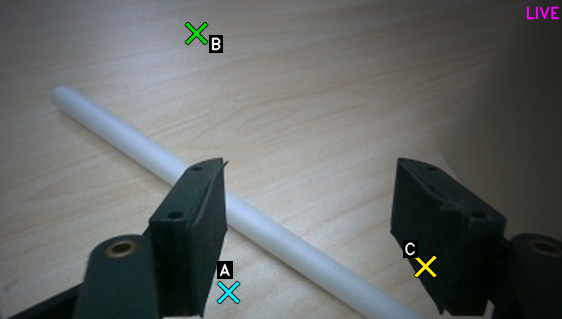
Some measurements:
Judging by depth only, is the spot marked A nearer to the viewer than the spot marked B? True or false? true
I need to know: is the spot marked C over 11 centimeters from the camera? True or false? false
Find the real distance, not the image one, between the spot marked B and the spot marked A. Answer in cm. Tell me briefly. Straight line: 16.1 centimeters.
